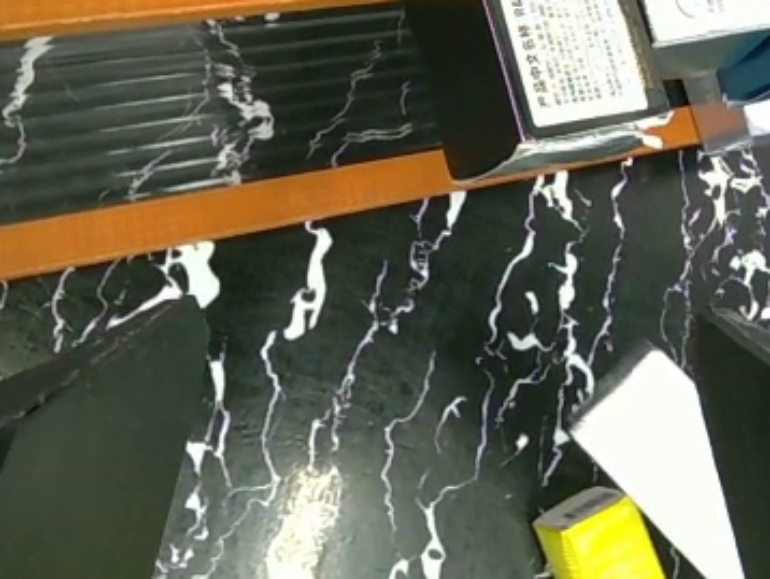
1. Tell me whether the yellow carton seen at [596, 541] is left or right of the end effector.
For the yellow carton seen at [596, 541], it's right.
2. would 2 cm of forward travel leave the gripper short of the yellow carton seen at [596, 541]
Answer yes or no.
Yes.
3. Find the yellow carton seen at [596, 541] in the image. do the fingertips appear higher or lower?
In the image, the fingertips appear higher than the yellow carton seen at [596, 541].
